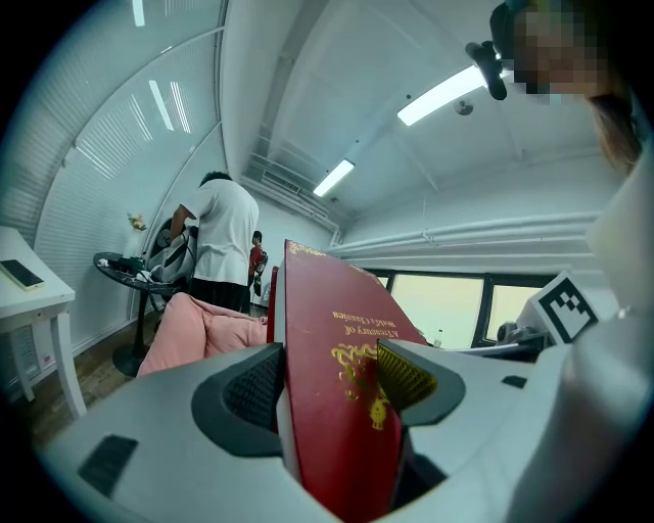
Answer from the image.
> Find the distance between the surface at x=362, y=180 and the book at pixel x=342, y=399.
3.29 m
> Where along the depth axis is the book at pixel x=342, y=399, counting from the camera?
0.08 m
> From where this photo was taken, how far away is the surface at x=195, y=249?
0.77 m
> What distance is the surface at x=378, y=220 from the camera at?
3.11 m
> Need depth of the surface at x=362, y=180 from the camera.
2.79 m
